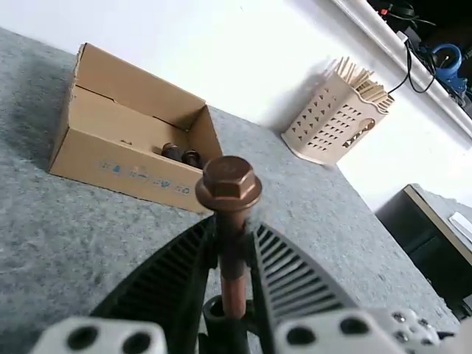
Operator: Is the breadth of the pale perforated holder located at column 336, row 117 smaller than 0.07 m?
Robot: no
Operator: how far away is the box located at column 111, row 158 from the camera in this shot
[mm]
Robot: 267 mm.
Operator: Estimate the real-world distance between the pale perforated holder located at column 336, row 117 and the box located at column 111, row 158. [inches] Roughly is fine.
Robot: Around 18 in, point to point.
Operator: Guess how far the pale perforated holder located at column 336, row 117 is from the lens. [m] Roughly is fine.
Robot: Somewhere near 0.62 m.
